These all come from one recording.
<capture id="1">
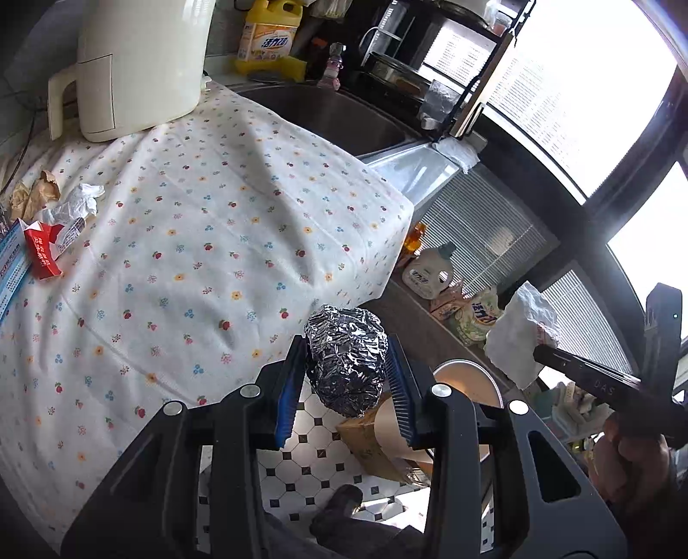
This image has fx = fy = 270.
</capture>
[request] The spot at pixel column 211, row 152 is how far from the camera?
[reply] About 26.8 cm
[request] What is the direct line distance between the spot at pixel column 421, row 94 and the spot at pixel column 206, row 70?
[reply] About 50.8 cm
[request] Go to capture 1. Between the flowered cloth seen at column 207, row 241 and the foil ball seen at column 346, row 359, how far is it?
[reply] About 16.9 cm
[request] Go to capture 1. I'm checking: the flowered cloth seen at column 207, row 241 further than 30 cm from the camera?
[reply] No
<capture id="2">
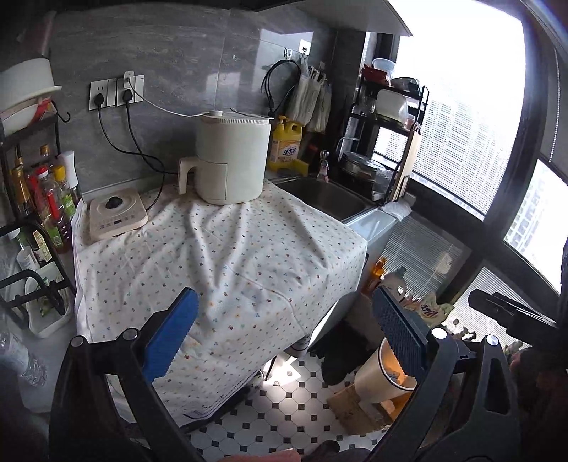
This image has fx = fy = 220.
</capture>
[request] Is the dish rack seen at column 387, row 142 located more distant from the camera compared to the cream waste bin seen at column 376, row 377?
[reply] Yes
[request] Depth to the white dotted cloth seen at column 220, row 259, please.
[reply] About 44.4 cm
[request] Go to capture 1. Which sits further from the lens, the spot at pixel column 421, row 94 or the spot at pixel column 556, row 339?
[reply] The spot at pixel column 421, row 94
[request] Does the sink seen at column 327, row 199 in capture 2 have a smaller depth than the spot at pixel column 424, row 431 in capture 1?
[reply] No
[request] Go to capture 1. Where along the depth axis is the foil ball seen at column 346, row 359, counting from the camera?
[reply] About 9.6 cm
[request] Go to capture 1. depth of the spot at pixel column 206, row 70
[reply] About 40.9 cm
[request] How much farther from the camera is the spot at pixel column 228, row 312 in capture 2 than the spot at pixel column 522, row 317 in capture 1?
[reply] 12.8 cm
